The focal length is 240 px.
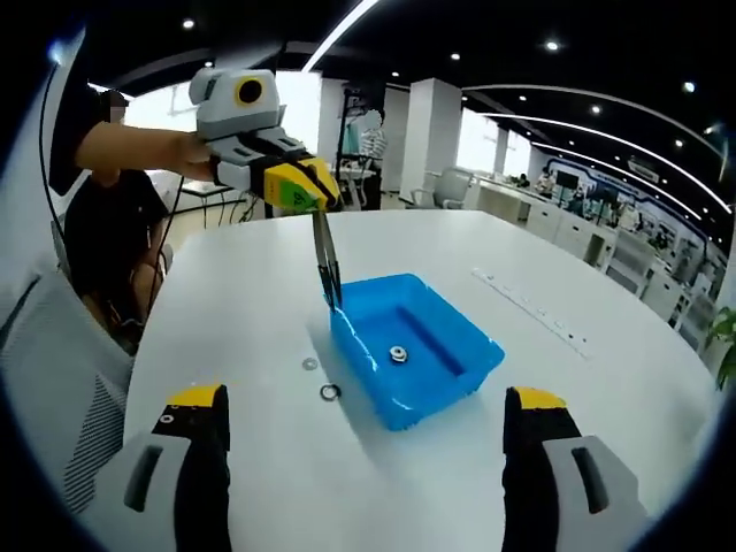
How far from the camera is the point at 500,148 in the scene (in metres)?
4.818

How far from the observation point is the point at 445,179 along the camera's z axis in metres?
2.472

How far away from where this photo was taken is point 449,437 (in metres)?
0.170

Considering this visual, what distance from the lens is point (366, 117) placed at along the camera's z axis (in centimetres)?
161.3

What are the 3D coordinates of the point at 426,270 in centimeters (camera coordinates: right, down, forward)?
(10.5, -1.8, 44.0)

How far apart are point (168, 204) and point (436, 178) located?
4.764m

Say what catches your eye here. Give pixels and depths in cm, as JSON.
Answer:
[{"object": "container", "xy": [443, 368], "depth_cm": 24.0}, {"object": "tweezers", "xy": [324, 259], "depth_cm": 17.5}]

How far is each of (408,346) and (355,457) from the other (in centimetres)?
14.1

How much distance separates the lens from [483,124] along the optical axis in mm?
4364

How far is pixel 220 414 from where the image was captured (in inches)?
3.04

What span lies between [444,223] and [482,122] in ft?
18.186

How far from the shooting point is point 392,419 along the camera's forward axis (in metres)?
0.169

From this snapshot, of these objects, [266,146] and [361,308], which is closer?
[266,146]

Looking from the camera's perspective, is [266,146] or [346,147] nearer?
[266,146]

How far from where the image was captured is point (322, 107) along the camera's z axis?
350.8 centimetres

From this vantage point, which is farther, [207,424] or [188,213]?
[188,213]

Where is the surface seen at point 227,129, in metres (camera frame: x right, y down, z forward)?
(-0.124, -0.132, 0.154)

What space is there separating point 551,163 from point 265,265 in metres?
7.611
